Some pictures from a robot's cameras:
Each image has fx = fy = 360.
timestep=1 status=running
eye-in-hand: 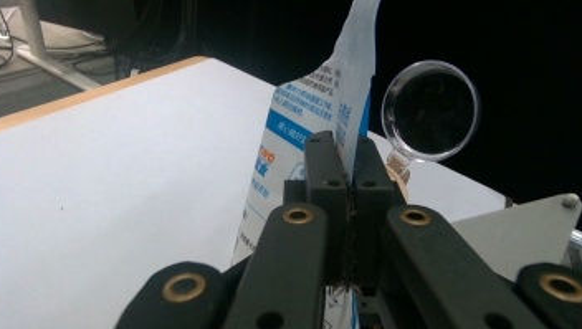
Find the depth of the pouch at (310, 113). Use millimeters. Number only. 154
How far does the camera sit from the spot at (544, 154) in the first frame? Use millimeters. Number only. 1199
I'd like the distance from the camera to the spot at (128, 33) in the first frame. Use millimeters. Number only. 1811
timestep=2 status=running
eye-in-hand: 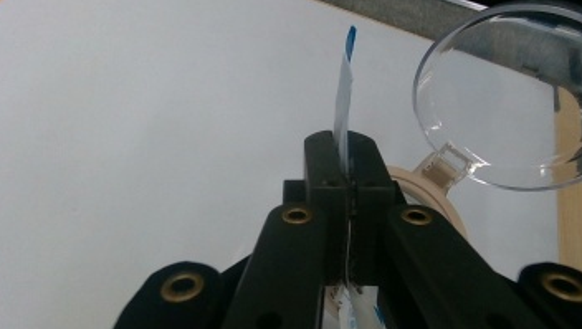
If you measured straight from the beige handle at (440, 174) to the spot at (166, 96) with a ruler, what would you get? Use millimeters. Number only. 221
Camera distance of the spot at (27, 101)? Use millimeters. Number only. 282
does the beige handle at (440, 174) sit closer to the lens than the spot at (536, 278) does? No
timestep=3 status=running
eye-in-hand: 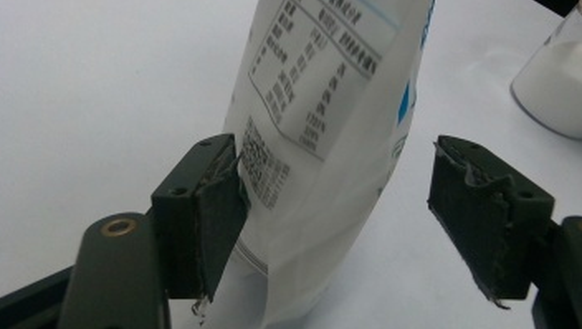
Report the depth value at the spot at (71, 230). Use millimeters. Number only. 147
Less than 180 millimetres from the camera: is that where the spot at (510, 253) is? Yes
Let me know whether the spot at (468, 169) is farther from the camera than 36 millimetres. Yes
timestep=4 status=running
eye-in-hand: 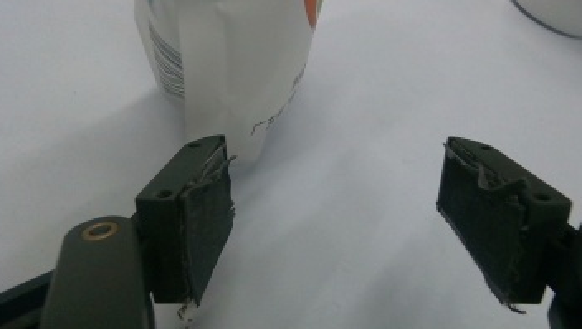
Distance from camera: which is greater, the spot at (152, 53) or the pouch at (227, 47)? spot at (152, 53)
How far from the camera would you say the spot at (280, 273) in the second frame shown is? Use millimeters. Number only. 62
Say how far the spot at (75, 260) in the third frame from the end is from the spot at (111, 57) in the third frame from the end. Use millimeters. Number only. 168
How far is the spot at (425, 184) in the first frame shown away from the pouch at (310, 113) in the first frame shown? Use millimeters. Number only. 351
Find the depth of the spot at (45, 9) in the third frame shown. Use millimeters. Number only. 234
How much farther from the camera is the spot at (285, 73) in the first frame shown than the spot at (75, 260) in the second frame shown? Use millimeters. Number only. 1302
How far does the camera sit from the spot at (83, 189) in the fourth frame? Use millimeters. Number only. 117
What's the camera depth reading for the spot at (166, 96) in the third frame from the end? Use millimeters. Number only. 296
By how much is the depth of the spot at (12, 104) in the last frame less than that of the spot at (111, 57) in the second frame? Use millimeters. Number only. 178
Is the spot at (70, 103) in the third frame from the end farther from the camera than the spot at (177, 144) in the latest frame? Yes
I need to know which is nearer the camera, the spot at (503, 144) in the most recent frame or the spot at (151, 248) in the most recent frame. spot at (151, 248) in the most recent frame
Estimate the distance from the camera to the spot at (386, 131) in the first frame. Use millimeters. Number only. 303
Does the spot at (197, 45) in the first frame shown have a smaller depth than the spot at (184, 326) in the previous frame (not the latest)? No
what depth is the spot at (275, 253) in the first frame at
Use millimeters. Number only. 66
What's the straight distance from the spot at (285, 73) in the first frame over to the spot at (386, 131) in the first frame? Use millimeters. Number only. 1288
